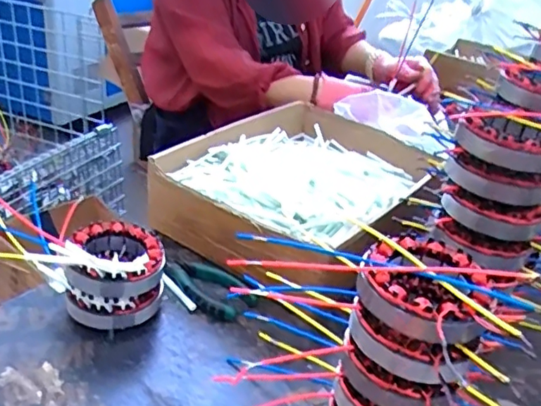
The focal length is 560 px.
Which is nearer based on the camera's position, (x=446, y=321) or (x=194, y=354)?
(x=446, y=321)

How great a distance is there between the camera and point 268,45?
105.4cm

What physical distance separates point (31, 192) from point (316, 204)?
0.828 metres

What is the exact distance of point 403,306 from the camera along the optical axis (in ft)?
1.107

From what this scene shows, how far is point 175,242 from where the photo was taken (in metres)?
0.638

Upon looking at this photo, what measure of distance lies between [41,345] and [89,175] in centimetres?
89.4

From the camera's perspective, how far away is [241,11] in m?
0.968

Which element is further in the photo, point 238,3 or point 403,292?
point 238,3

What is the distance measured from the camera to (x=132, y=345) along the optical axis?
1.629 feet

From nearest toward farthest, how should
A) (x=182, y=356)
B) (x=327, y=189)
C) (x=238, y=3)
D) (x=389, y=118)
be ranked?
1. (x=182, y=356)
2. (x=327, y=189)
3. (x=389, y=118)
4. (x=238, y=3)

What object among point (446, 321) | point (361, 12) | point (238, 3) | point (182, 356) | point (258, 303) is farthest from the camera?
point (361, 12)

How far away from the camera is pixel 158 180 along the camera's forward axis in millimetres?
599

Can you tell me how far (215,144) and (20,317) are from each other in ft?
0.949

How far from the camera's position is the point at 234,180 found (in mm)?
597

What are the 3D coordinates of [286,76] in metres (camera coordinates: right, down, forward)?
(0.026, -0.208, 0.920)

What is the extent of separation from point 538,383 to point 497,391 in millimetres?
48

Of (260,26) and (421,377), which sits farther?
(260,26)

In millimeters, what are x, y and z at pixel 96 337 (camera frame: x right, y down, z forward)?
(-153, 118, 493)

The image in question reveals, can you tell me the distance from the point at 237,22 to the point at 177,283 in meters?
0.551

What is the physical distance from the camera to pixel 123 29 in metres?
1.201

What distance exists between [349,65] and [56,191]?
2.330ft

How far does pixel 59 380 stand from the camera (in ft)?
1.469

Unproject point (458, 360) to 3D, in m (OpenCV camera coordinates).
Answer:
(0.119, 0.100, 0.356)
